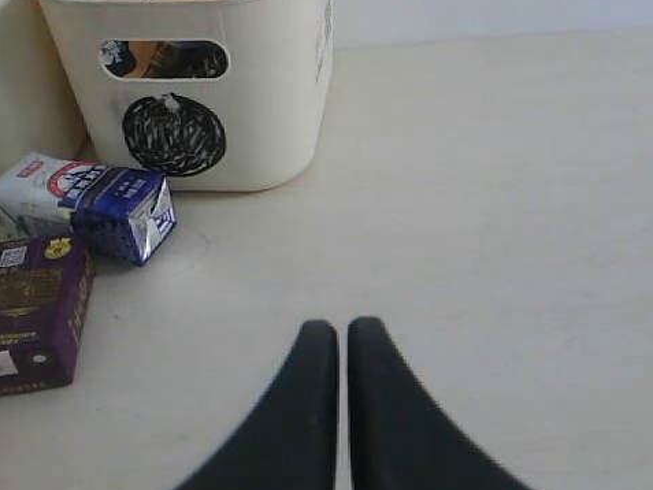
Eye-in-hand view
Please report the distance between the lens and the point at column 170, row 137.
=> 44.3 cm
Estimate depth: the point at column 604, row 259.
=> 40.6 cm
Any idea how far the point at column 551, row 74 is from the point at column 456, row 234?
=> 25.5 cm
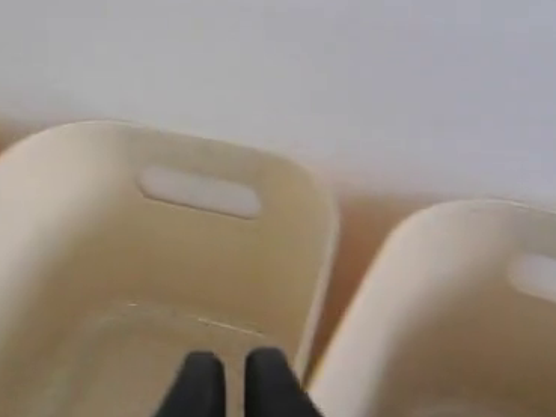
Please report the distance between the lens and the point at column 11, row 110.
=> 43.2 cm
Estimate depth: the point at column 222, row 252.
=> 43.8 cm
Any idea how far the point at column 534, row 410 is from the point at column 395, row 405?
=> 7.8 cm
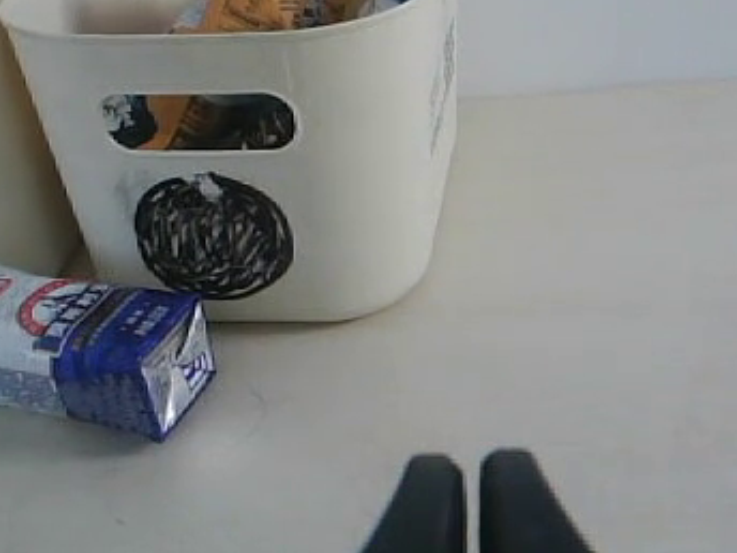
Please report the distance between the lens and the point at column 52, row 140.
=> 45.8 cm
Estimate depth: the point at column 232, row 459.
=> 42.0 cm
Any idea how far the point at column 114, row 299 is from the point at column 635, row 434?
=> 21.2 cm
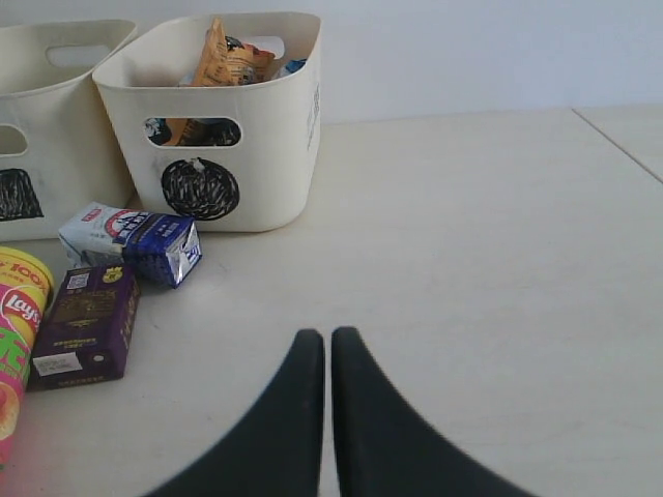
Please report the distance between the lens and the point at column 248, row 21.
=> 58.8 cm
Estimate depth: the point at column 609, row 85.
=> 68.0 cm
Any idea how far the point at column 609, row 85 is from the point at column 208, row 130?
=> 53.7 cm
